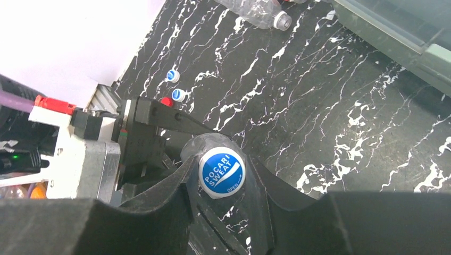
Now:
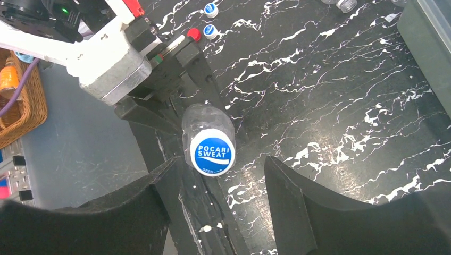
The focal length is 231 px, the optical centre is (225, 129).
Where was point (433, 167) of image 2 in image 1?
[446, 147]
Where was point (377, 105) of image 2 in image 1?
[356, 103]
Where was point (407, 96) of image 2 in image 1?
[382, 83]
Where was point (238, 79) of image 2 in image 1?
[217, 129]
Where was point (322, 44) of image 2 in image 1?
[278, 66]
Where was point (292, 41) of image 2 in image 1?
[251, 74]
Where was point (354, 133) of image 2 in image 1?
[345, 141]
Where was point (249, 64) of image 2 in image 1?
[221, 111]
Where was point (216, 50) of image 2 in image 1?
[189, 109]
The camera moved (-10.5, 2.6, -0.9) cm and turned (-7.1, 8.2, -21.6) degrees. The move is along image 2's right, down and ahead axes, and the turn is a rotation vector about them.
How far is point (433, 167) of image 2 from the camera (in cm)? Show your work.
Match in image 1: (446, 147)
Lens distortion: small
With the camera's turn undone = (446, 147) rotated by (7.1, -8.2, 21.6) degrees = (373, 183)
Shift in x = 373 - 433 = -60 px
Pixels from centre = 373 - 225 = 148 px
Depth = (focal length × move right - pixels from centre × move ahead) / shift = (231 × (-10.5) - 148 × (-0.9)) / (-60) = (-2425.5 - (-133.2)) / (-60) = -2292.3 / (-60) = 38.2 cm
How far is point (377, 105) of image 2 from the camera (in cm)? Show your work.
Match in image 1: (356, 103)
Lens distortion: small
With the camera's turn undone = (356, 103) rotated by (7.1, -8.2, 21.6) degrees = (322, 119)
Shift in x = 322 - 377 = -55 px
Pixels from centre = 322 - 225 = 97 px
Depth = (focal length × move right - pixels from centre × move ahead) / shift = (231 × (-10.5) - 97 × (-0.9)) / (-55) = (-2425.5 - (-87.3)) / (-55) = -2338.2 / (-55) = 42.5 cm
